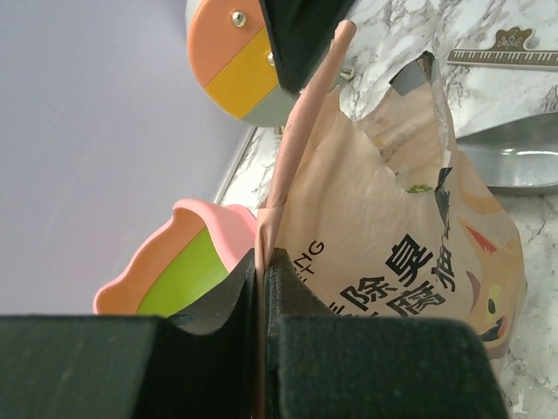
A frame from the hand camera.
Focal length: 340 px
Query: Determine the distance from the point at [132, 72] to the point at [125, 252]. (in centimeters)
Result: 31.1 centimeters
Query: Distance of the point at [446, 80] relative to the point at [348, 157], in centimeters?
Result: 39.1 centimeters
Query: Which lies at the greater depth: the point at [308, 250] or the point at [125, 252]?
Result: The point at [125, 252]
